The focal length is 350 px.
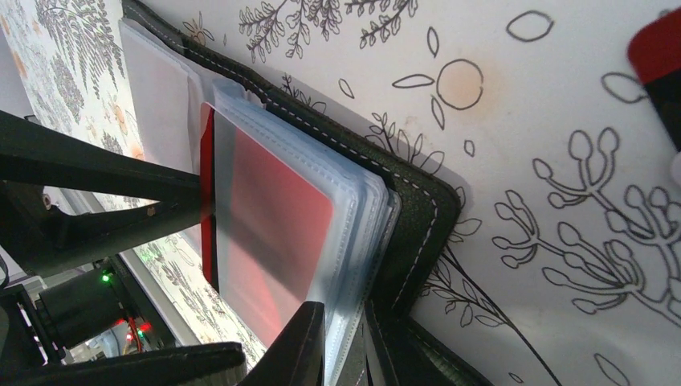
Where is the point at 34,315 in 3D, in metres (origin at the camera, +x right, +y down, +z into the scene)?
(-0.269, 0.104, 0.299)

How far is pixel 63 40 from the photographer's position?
229 millimetres

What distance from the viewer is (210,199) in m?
0.121

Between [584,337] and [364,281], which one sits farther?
[364,281]

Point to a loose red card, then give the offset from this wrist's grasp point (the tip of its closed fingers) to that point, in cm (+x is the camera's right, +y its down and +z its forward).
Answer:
(658, 49), offset (3.9, -5.3, -5.2)

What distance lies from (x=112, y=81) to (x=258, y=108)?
0.149m

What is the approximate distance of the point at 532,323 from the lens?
0.227 ft

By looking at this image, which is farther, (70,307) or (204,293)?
(70,307)

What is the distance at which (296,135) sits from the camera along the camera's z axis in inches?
3.43

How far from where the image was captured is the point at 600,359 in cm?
6.2

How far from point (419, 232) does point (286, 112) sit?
4.7 cm

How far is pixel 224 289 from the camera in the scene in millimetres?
142

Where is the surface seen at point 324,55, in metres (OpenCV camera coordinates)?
(-0.004, -0.033, 0.082)

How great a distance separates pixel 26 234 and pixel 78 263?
0.020 m

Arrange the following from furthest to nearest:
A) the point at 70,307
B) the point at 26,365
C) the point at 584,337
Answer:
the point at 70,307
the point at 26,365
the point at 584,337

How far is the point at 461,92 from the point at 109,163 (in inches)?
4.09

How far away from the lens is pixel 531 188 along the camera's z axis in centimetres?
6.0

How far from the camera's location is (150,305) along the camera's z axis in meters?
0.320
